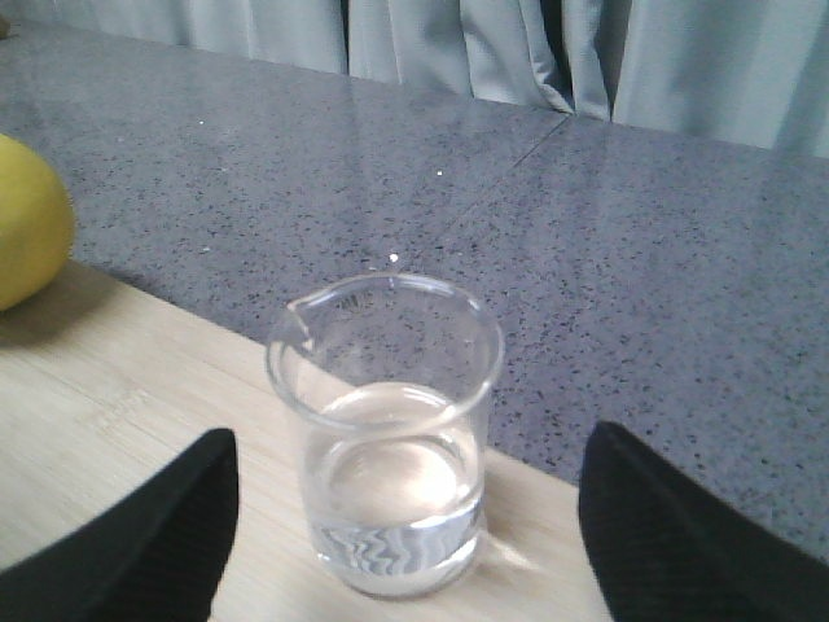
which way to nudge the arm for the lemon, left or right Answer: Left, no doubt.
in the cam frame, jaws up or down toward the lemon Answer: Up from the camera's view.
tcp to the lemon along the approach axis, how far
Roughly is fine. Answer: 11 centimetres ahead.
